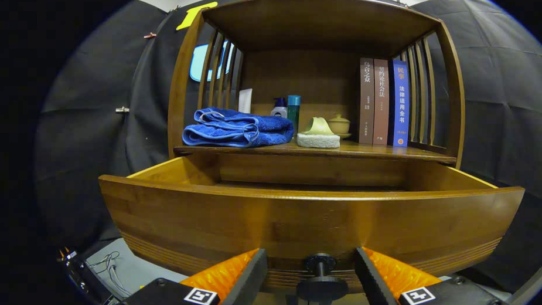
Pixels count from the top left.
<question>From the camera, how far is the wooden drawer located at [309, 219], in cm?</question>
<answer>12.2 centimetres from the camera.</answer>
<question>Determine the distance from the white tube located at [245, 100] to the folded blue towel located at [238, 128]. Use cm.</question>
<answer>Roughly 27.5 centimetres in a straight line.</answer>
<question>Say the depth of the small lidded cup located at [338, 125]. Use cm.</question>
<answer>49.1 centimetres, roughly.</answer>
